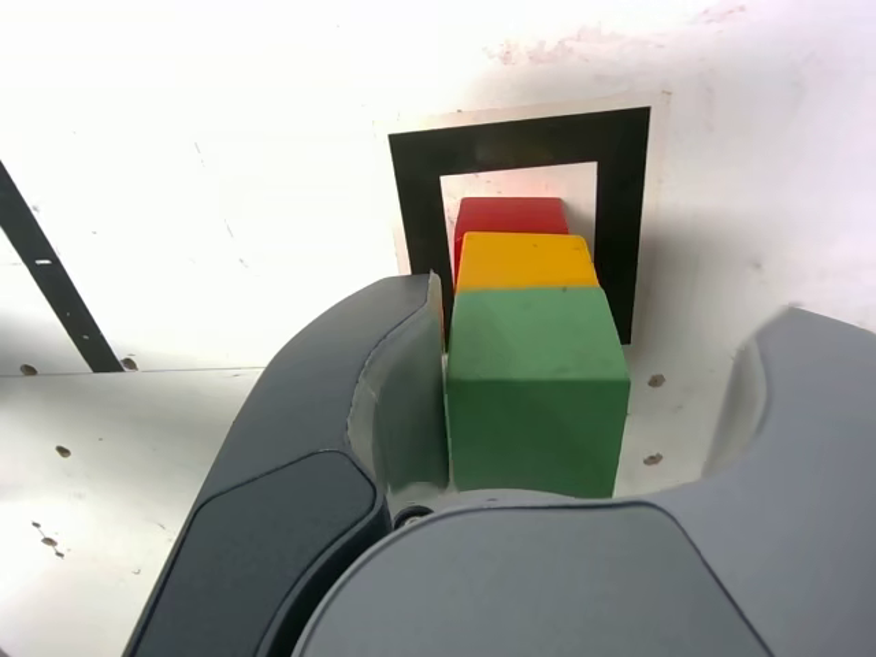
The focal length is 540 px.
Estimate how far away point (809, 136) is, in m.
0.19
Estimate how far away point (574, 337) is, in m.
0.12
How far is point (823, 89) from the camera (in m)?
0.18
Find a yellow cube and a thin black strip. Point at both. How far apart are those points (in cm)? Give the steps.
Yellow cube: pixel (500, 260), depth: about 15.8 cm
Thin black strip: pixel (19, 225), depth: about 24.5 cm
Offset in the image plane: about 21.3 cm
Depth offset = 24.5 - 15.8 = 8.7 cm
Distance = sqrt(offset in the image plane^2 + depth offset^2) = sqrt(21.3^2 + 8.7^2) = 23.0 cm
